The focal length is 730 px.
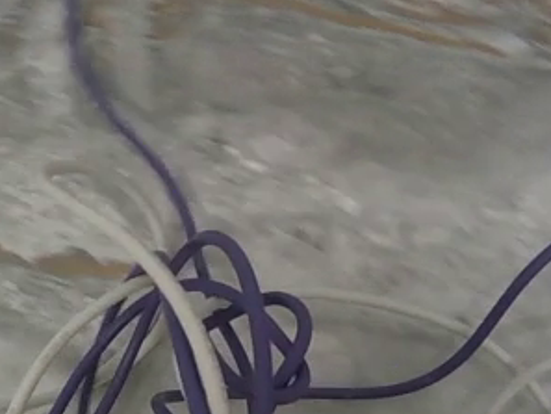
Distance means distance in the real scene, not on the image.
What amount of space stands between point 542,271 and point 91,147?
82mm

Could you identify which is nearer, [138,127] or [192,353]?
[192,353]

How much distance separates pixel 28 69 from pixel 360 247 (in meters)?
0.070

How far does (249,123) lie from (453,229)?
1.60 inches

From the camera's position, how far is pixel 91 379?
120 millimetres

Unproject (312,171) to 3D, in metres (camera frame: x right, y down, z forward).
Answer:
(0.006, -0.006, 0.131)

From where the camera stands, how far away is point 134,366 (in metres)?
0.120

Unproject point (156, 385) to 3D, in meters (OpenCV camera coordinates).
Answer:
(-0.020, 0.030, 0.119)

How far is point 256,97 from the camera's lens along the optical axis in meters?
0.135

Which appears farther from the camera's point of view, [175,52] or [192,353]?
[175,52]

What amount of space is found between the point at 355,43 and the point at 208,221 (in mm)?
43

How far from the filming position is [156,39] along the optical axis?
0.138m

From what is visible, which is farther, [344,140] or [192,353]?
[344,140]

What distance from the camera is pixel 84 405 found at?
0.119 metres

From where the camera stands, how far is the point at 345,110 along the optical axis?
134 millimetres

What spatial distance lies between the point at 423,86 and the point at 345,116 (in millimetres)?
15

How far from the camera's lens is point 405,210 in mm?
128

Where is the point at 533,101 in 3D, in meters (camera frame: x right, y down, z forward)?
(0.046, -0.019, 0.134)

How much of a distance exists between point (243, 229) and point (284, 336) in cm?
2.1

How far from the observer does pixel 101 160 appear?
0.431ft

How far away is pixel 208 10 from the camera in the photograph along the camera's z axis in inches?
5.51
